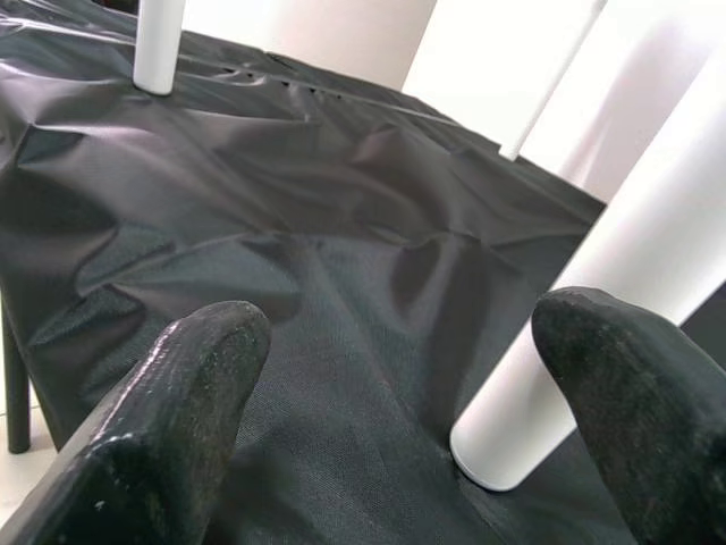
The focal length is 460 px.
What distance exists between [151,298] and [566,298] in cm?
12.1

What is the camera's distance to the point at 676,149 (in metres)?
0.10

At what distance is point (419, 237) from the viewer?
22.7 cm

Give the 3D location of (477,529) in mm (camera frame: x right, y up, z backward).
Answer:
(28, -64, -111)

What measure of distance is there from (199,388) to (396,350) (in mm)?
92

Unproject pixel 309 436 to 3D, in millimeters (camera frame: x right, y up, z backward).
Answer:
(-14, -44, -118)

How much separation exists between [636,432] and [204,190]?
17.6cm

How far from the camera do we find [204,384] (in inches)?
2.73

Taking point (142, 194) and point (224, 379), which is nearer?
point (224, 379)

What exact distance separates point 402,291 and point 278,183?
0.286ft

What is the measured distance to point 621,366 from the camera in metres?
0.07

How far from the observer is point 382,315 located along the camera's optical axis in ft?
0.54

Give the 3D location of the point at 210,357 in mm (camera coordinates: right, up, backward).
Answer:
(-24, -14, -71)

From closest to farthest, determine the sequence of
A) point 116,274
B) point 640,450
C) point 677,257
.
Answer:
point 640,450
point 677,257
point 116,274

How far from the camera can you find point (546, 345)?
0.318 ft

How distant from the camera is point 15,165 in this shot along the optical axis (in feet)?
0.62

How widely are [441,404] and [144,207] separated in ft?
0.43

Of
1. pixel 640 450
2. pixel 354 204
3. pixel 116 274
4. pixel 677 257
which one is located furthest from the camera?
pixel 354 204

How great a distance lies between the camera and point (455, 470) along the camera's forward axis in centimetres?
12.4

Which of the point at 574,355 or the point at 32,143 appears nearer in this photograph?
the point at 574,355

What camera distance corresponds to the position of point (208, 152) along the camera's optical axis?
221mm

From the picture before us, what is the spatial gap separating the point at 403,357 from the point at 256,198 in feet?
0.33
